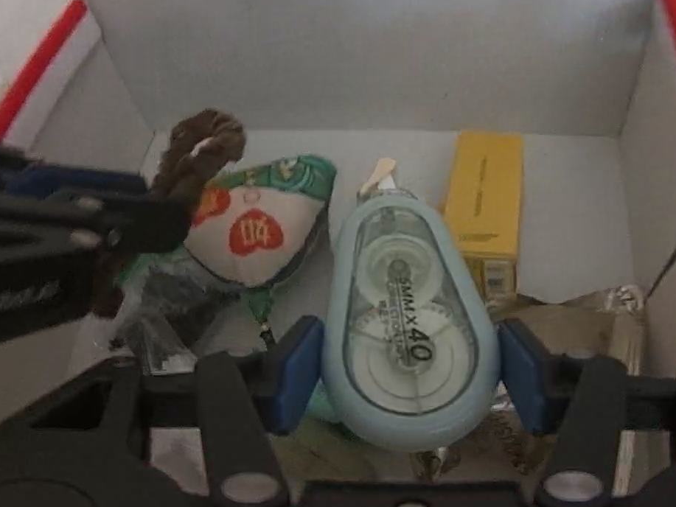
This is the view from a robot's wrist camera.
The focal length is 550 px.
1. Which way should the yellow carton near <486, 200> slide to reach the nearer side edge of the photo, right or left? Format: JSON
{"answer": "right"}
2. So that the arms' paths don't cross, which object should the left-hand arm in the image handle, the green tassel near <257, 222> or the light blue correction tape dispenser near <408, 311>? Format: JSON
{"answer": "the green tassel"}
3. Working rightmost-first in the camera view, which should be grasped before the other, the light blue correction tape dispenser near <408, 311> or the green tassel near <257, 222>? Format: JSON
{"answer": "the light blue correction tape dispenser"}
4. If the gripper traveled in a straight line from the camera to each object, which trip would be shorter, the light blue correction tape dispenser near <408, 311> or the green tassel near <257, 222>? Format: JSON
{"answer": "the light blue correction tape dispenser"}
